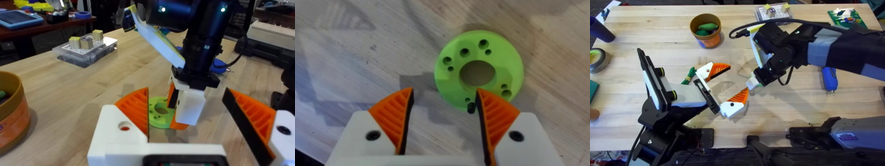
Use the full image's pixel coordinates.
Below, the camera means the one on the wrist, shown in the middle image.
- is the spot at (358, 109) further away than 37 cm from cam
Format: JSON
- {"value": false}
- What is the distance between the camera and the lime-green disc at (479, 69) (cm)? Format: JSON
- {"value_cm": 21.0}
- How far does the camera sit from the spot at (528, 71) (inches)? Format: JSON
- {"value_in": 8.1}
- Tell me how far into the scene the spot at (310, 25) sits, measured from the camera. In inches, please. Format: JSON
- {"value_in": 8.5}
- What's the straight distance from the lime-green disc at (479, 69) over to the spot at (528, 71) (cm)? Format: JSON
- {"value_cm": 5.2}
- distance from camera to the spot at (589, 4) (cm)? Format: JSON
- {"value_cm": 17.2}
